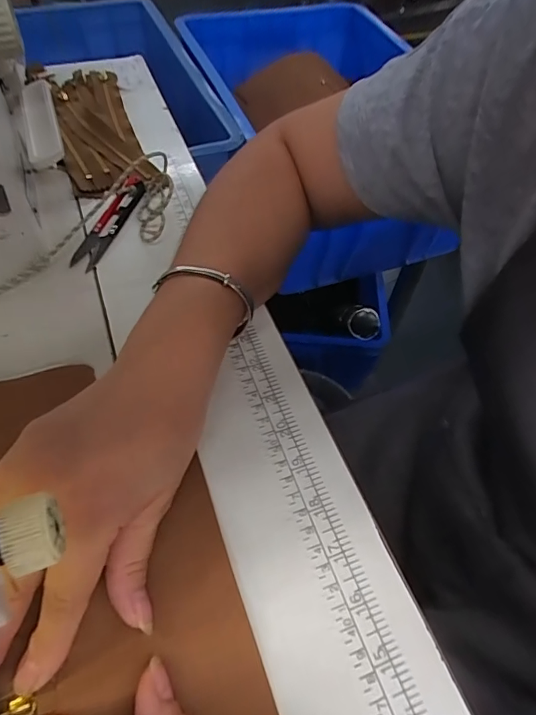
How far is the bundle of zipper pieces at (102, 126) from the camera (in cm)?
46.8
